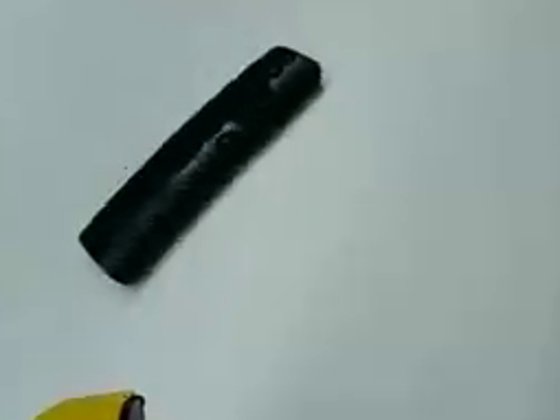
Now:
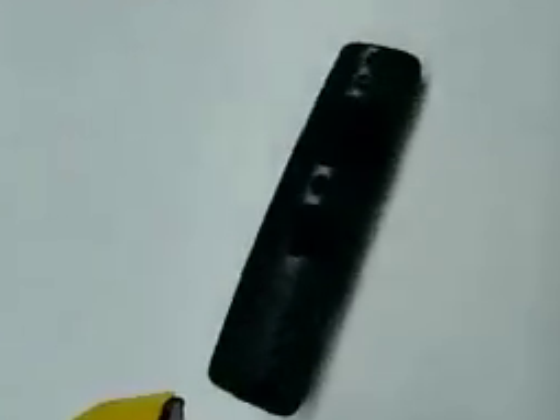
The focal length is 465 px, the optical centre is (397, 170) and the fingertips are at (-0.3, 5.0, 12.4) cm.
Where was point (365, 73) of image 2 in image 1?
[282, 69]
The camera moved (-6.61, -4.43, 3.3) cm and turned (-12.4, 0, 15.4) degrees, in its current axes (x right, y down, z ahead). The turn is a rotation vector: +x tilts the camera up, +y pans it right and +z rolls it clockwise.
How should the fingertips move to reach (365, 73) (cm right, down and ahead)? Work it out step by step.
Match in image 1: (282, 69)
Lens distortion: small
Corrected for the turn = (282, 69) rotated by (12.4, 0, -15.4) degrees = (236, -4)
Disparity in x = 236 − 365 = -129 px
Pixels from centre = 236 − 397 = -161 px
Depth = (focal length × move right − pixels from centre × move ahead) / disparity = (465 × (-6.61) − (-161) × 3.3) / (-129) = (-3073.65 − (-531.3)) / (-129) = -2542.35 / (-129) = 19.7 cm
Right of the camera = (x − centre x) × depth / focal length = (365 − 397) × 19.7 / 465 = -1.4 cm
Down from the camera = (y − centre y) × depth / focal length = (73 − 170) × 19.7 / 465 = -4.1 cm
Offset = (right, down, depth) − fingertips = (-1.4, -4.1, 19.7) − (-0.3, 5.0, 12.4) = (-1.1, -9.1, 7.3) cm
Would closing now pinch that exact spot? no
